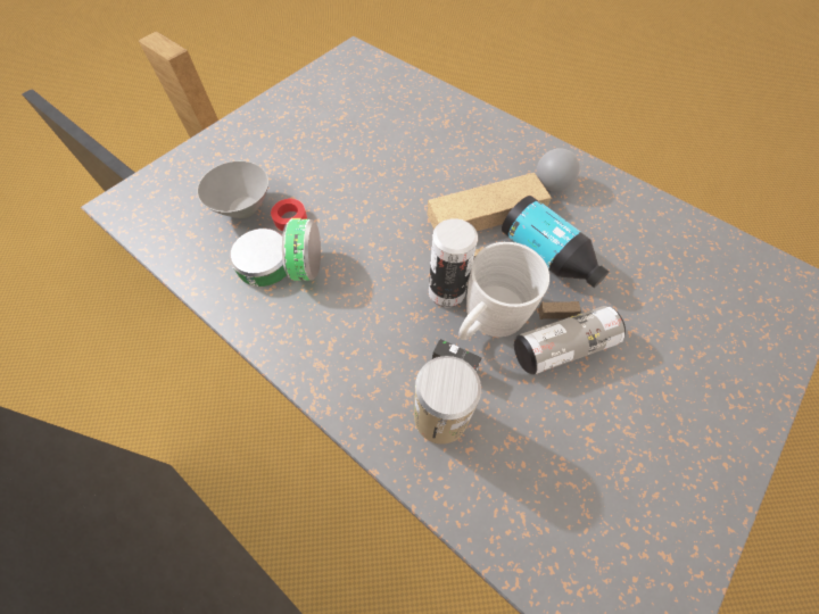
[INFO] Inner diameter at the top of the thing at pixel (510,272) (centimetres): 8.8
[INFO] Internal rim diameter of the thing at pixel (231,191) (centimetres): 10.4
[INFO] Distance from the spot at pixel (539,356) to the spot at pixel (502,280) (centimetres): 13.6
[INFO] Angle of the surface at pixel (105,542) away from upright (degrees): 0
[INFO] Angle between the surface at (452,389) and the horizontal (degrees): 0
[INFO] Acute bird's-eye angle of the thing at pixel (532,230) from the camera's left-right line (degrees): 49
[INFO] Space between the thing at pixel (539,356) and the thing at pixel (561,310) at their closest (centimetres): 0.7
